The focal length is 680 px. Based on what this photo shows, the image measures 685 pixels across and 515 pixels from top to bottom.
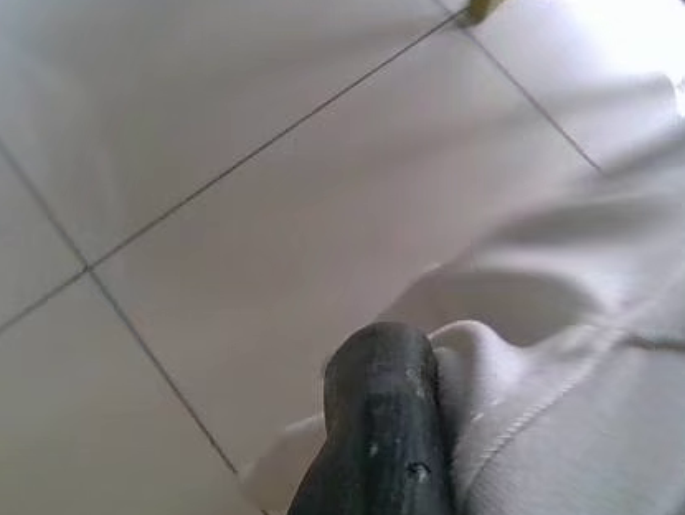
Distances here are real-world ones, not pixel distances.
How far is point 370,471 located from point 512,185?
0.822 m

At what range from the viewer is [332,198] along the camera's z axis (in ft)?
2.740

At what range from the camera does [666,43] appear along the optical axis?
90.5 centimetres

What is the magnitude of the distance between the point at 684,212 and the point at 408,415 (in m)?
0.060

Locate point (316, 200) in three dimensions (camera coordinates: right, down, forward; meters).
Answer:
(-0.031, -0.070, 0.836)

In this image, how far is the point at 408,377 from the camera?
7.0 centimetres

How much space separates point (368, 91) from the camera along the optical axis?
2.849 feet

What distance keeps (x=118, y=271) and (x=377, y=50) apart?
43.2cm

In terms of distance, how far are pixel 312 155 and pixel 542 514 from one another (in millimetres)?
808

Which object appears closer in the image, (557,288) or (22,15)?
(557,288)

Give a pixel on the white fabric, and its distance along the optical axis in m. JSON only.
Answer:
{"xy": [661, 449], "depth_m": 0.065}

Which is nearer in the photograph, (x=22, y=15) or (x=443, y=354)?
(x=443, y=354)

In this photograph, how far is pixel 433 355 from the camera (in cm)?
7.7

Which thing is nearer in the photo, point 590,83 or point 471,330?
point 471,330

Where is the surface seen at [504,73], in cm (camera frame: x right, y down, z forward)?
(21.5, -24.2, 88.4)

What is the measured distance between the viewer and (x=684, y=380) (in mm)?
74

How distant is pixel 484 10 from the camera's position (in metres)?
0.895

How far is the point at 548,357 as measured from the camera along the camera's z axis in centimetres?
7.6
